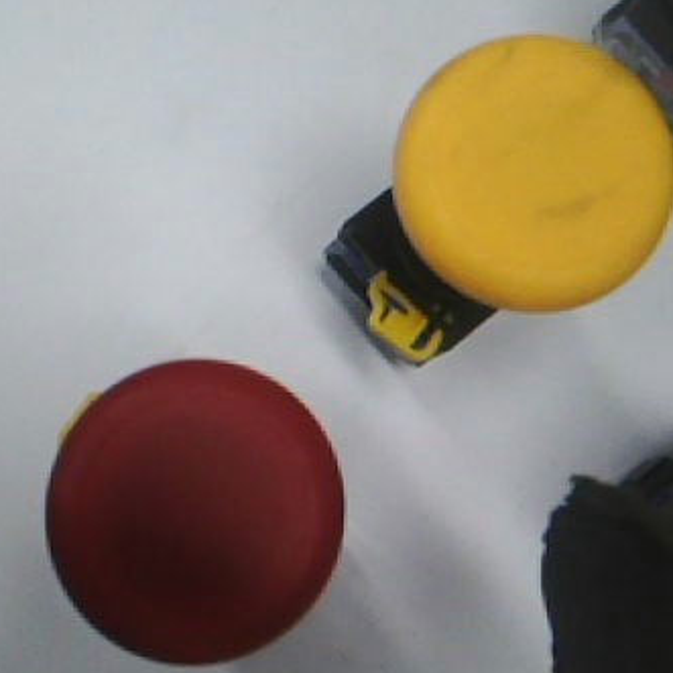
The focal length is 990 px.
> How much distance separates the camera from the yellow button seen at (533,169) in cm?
13.5
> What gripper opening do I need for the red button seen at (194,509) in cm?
3.8
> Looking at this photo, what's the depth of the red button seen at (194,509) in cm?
12.7
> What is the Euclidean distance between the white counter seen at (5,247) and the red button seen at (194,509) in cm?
9.9
